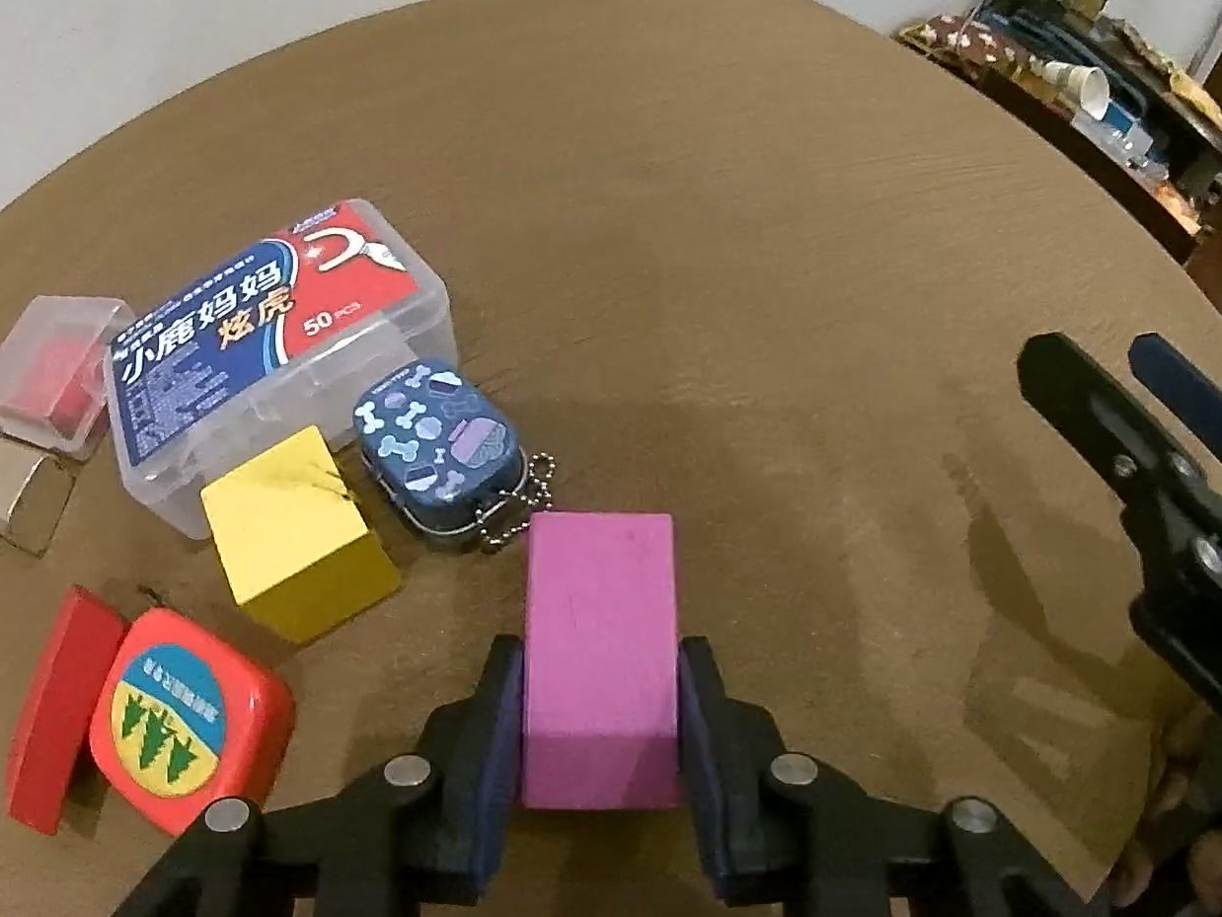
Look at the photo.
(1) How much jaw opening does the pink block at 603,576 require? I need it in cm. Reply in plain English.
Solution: About 2.7 cm across.
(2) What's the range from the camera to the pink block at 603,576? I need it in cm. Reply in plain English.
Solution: It's about 11.2 cm away.
